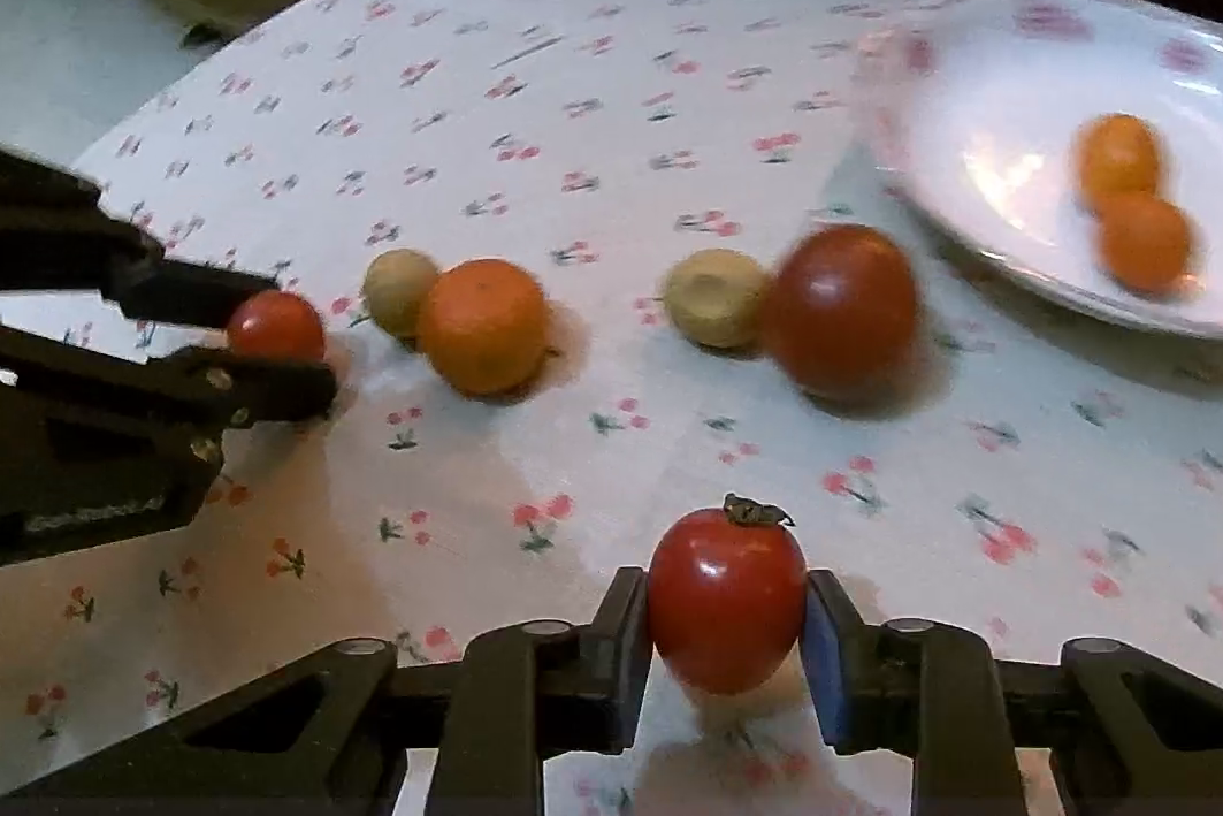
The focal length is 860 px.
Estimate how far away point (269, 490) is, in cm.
20.0
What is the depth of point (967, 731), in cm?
7.3
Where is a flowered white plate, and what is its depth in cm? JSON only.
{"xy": [972, 94], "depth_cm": 28.6}
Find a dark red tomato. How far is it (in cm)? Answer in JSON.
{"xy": [724, 567], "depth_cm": 12.8}
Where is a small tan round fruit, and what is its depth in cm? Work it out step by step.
Pixel: (711, 292)
Edge pixels: (703, 345), (722, 249)
Size in the image = √((722 − 703)² + (345 − 249)²) = 98 px
Actual size ≈ 2.5 cm
Distance = focal length × actual size ÷ size in the image = 860 × 2.5 ÷ 98 = 21.9 cm
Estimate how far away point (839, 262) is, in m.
0.198
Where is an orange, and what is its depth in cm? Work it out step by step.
Pixel: (487, 307)
Edge pixels: (483, 259), (483, 395)
Size in the image = 395 − 259 = 136 px
Actual size ≈ 3.5 cm
Distance = focal length × actual size ÷ size in the image = 860 × 3.5 ÷ 136 = 22.1 cm
